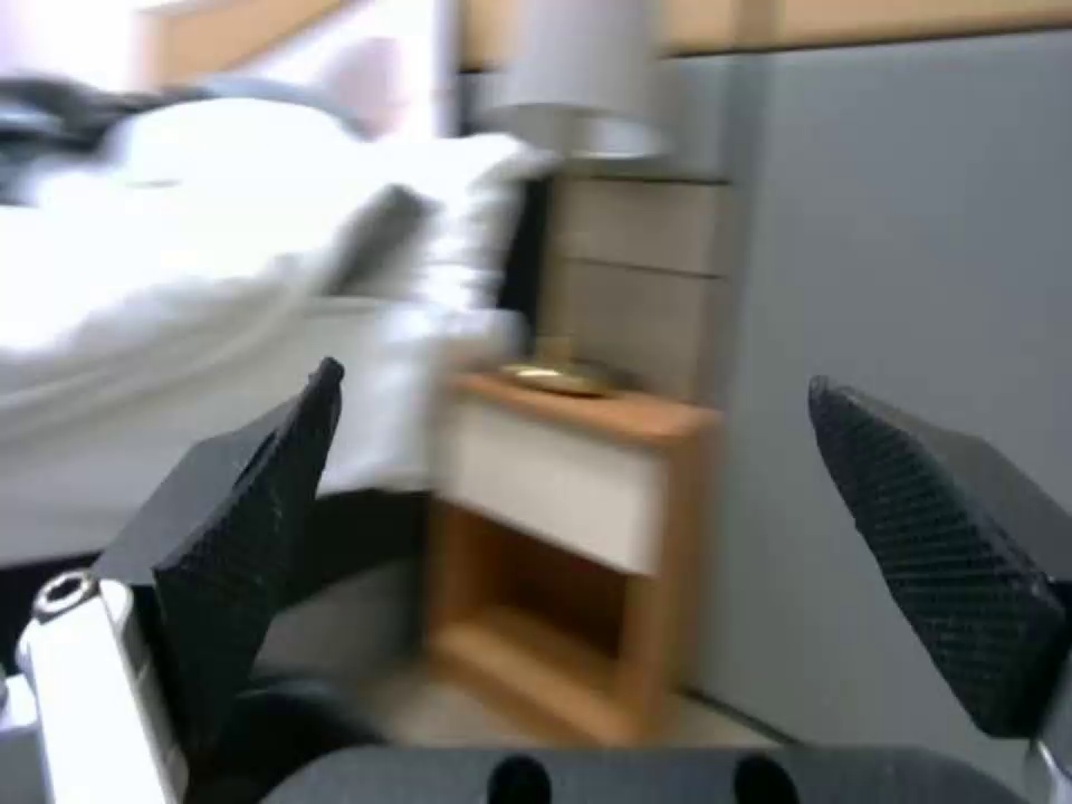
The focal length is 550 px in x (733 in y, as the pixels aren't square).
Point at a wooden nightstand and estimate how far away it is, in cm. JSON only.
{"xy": [567, 523], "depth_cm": 82.1}
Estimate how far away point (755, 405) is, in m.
0.954
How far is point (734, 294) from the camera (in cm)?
96.3
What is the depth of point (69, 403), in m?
0.477
